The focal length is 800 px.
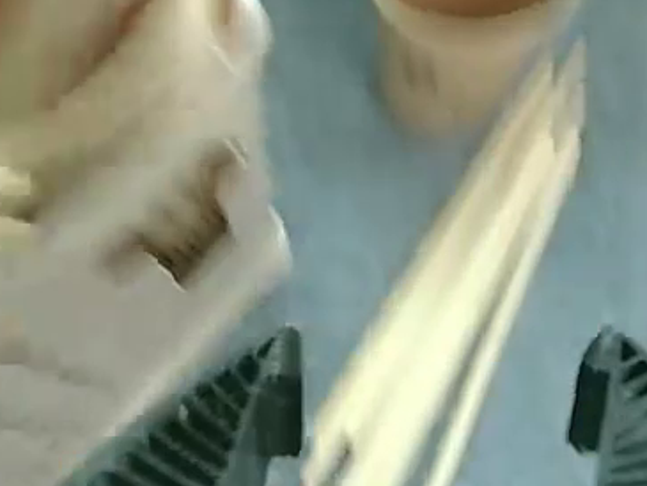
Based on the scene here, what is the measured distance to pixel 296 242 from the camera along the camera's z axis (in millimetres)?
329

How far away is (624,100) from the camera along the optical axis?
336mm

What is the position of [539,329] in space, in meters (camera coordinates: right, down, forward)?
(0.084, 0.033, 0.310)

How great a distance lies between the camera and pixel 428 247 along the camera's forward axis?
0.324m

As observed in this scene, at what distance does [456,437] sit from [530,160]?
0.118 m

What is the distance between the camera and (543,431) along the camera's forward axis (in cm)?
29.6

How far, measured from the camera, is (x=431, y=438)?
0.300 meters

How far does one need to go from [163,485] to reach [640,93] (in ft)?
0.989

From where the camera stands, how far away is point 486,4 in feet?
1.104

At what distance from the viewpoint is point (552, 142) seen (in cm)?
33.4

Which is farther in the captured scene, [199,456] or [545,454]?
[545,454]

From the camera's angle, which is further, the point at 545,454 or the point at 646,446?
the point at 545,454

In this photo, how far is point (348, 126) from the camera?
13.36 inches

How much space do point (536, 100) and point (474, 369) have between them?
0.120 metres

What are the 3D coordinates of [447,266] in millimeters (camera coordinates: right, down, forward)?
(50, 10, 321)

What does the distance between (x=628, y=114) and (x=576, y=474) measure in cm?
15.0

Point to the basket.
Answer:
[77,282]

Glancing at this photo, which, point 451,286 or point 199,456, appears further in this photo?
point 451,286
